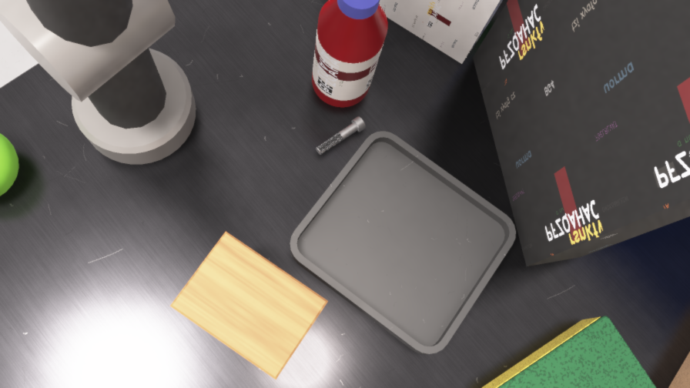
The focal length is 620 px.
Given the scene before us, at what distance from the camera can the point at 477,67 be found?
578mm

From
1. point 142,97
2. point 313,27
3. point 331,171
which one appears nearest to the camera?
point 142,97

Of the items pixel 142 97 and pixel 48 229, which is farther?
pixel 48 229

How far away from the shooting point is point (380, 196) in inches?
21.10

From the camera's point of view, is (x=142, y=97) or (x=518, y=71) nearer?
(x=142, y=97)

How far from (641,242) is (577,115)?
7.76 inches

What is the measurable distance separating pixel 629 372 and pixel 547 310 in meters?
0.08

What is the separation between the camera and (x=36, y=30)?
34.7 centimetres

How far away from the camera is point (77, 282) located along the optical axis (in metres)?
0.49

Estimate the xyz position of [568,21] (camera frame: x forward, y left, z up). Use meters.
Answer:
(0.411, -0.148, 0.114)

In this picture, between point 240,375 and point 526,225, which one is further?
point 526,225

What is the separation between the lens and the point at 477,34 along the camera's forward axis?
0.53 meters

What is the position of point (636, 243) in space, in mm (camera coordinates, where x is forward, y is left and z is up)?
(551, -259, -44)

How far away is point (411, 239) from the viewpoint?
0.53m

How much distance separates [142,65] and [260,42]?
159 mm

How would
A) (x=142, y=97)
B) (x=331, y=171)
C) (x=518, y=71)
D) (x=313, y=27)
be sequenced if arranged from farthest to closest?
(x=313, y=27)
(x=331, y=171)
(x=518, y=71)
(x=142, y=97)

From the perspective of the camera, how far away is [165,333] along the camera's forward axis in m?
0.49

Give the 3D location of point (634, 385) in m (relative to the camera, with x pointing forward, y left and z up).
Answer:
(0.477, -0.222, -0.147)

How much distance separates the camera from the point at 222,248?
1.389 feet

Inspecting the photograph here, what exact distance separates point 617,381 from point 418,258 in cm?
17.9

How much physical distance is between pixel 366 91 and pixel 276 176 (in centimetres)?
11.0

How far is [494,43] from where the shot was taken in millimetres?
533
